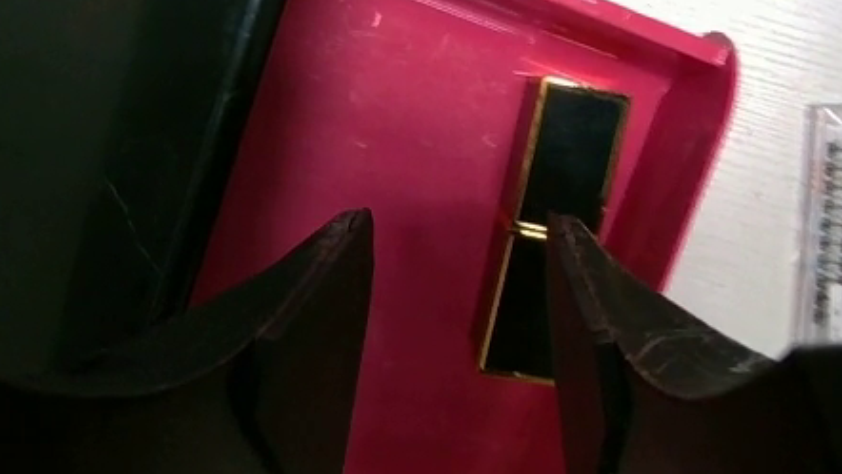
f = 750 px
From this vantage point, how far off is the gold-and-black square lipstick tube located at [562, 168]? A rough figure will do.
180mm.

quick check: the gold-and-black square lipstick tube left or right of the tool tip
Right.

